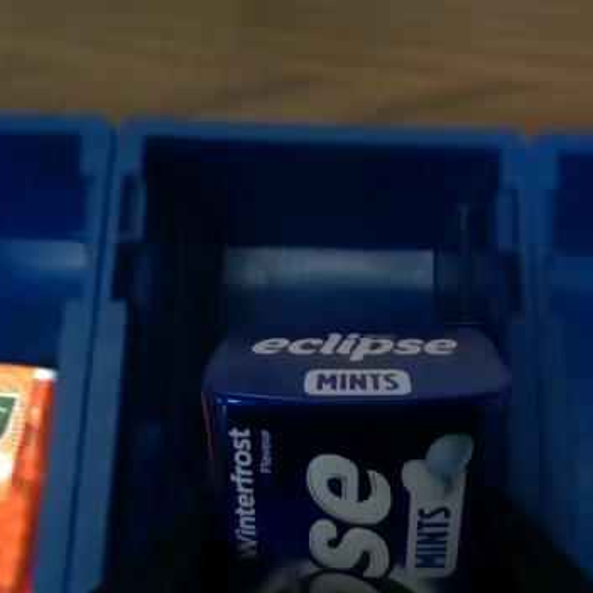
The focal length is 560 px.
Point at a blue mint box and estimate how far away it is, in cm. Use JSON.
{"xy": [353, 416], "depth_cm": 7.0}
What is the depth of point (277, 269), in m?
0.206
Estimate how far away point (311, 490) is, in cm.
7.2
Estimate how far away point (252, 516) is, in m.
0.073
